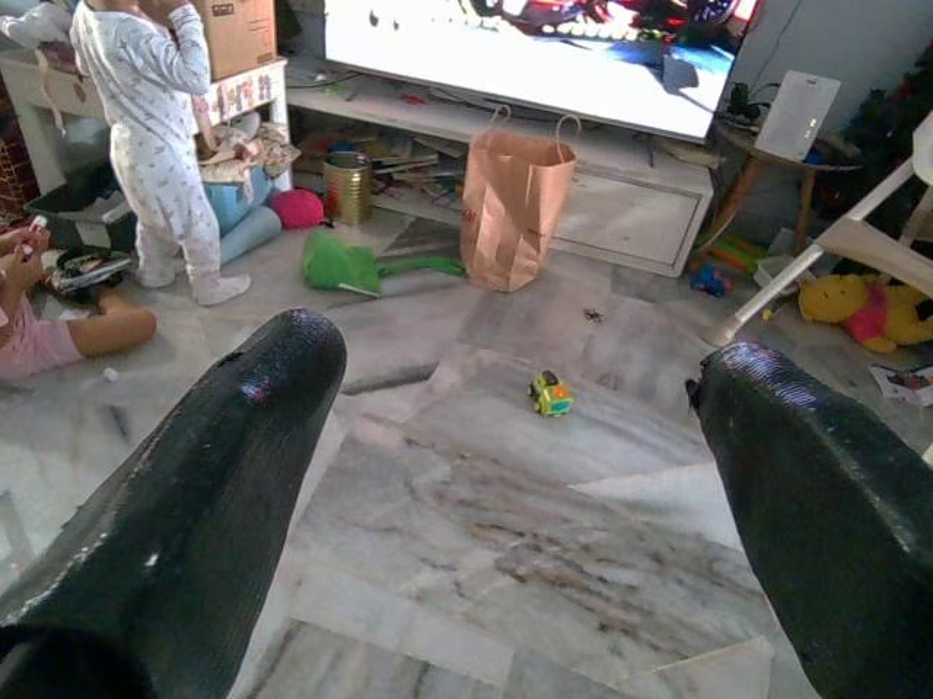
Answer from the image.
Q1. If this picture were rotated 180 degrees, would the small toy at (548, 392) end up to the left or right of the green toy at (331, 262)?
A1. left

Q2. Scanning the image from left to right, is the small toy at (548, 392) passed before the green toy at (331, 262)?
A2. no

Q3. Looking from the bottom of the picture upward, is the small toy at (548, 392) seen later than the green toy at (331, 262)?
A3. no

